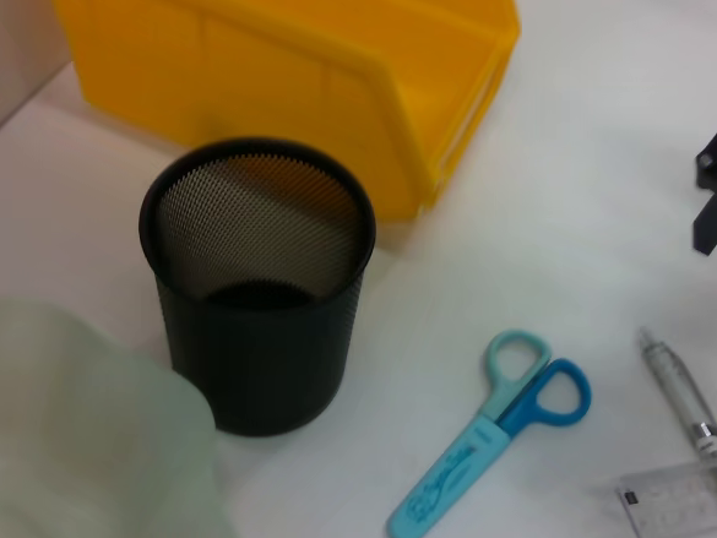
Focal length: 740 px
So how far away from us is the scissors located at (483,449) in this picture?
0.326 meters
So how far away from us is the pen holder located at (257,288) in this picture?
0.360 meters
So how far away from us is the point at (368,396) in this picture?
0.343 meters
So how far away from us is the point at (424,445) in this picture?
0.332 meters
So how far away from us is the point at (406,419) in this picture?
0.338 meters
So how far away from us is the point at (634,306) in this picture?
0.391 meters
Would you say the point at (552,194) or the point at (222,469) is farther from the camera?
the point at (552,194)
